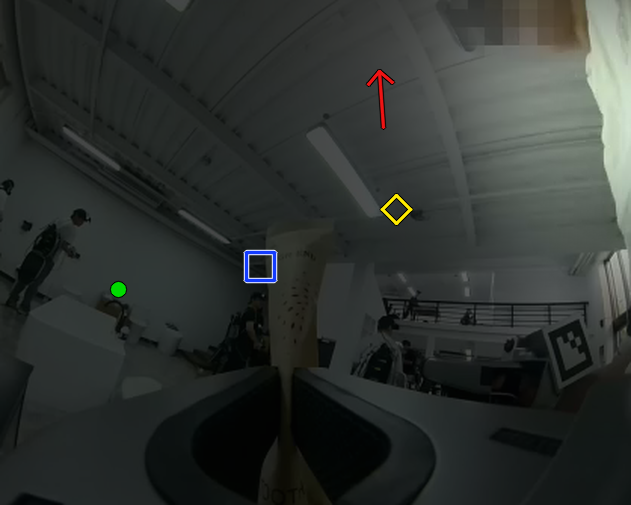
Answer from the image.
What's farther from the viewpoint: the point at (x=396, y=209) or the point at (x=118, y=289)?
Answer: The point at (x=118, y=289)
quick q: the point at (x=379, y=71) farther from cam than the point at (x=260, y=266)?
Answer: No
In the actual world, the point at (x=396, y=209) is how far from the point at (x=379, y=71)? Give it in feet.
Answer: 5.6 feet
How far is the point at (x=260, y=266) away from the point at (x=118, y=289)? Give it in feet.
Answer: 11.4 feet
